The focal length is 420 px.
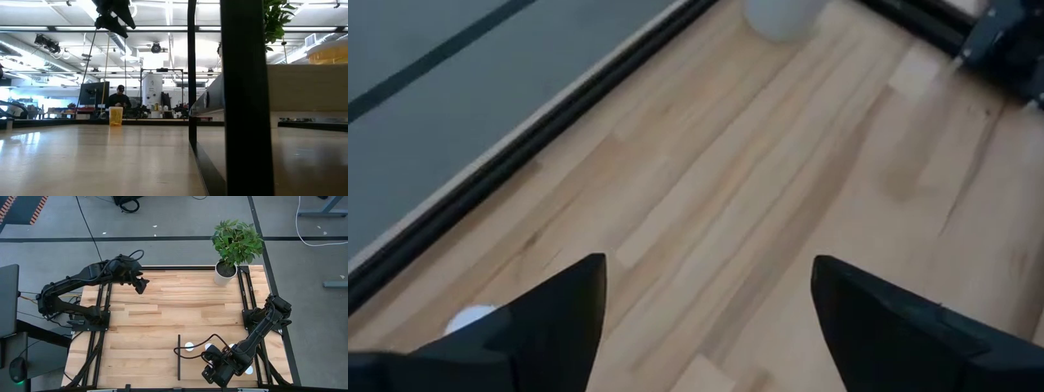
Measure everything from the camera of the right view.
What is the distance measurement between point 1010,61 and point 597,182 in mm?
561

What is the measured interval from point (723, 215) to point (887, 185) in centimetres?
19.9

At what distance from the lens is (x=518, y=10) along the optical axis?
172.0 cm

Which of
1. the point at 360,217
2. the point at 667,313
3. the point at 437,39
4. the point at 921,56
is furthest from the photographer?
the point at 437,39

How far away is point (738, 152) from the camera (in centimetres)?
47.5

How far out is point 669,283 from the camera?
1.299ft

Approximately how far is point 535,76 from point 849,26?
1.307 meters

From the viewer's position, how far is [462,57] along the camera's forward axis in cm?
157.4

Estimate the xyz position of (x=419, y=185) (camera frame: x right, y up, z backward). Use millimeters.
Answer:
(-908, 32, -1326)

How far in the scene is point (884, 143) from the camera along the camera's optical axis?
51.4 centimetres

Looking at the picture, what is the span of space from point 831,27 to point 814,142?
20.4 cm

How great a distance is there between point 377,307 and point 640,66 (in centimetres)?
36.7

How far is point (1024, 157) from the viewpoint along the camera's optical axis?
0.536m

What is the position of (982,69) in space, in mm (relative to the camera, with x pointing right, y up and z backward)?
(391, 173, -584)

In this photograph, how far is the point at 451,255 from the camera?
0.374 meters

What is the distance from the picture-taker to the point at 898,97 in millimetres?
553

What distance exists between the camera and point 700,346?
1.225ft

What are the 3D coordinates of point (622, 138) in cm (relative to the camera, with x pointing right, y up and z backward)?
(-8.1, 6.3, -46.0)

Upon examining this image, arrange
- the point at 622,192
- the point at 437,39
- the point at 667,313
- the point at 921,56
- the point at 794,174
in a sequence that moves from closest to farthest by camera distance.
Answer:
the point at 667,313 < the point at 622,192 < the point at 794,174 < the point at 921,56 < the point at 437,39

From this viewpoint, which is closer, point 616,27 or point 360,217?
point 360,217

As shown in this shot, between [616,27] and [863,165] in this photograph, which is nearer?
[863,165]

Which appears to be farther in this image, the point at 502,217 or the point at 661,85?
the point at 661,85

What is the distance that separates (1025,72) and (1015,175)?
0.157 meters
